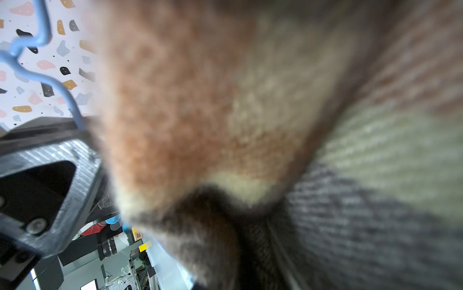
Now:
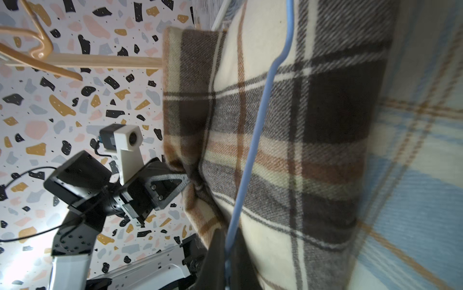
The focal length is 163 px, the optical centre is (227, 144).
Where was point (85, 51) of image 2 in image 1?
out of view
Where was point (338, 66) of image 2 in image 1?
moved
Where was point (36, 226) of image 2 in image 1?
out of view
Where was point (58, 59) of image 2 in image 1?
out of view
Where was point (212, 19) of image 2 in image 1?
out of view
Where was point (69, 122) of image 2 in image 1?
out of view
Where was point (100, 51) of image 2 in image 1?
out of view
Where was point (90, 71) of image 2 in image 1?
out of view
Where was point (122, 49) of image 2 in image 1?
out of view
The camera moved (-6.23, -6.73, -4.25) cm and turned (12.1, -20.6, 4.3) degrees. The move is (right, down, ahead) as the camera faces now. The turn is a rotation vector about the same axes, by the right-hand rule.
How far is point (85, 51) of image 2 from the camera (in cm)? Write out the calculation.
In image 1: out of view, so can't triangulate
Depth ~ 51.8 cm
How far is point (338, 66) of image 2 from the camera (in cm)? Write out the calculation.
In image 1: it moved, so can't triangulate
Depth ~ 8.0 cm
